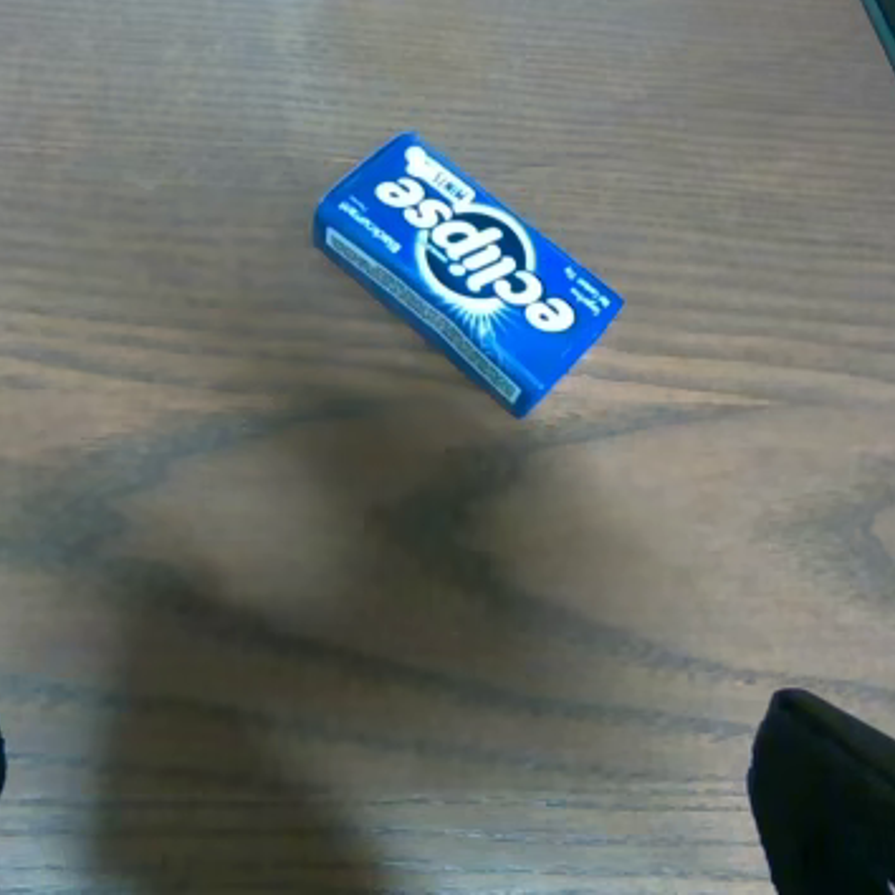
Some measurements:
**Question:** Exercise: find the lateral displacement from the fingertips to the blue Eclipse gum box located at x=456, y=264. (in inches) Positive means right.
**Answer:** 0.9

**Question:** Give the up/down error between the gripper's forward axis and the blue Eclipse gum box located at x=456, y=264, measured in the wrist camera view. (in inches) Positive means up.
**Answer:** 0.8

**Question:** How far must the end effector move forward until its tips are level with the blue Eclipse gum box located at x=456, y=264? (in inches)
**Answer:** 5.4

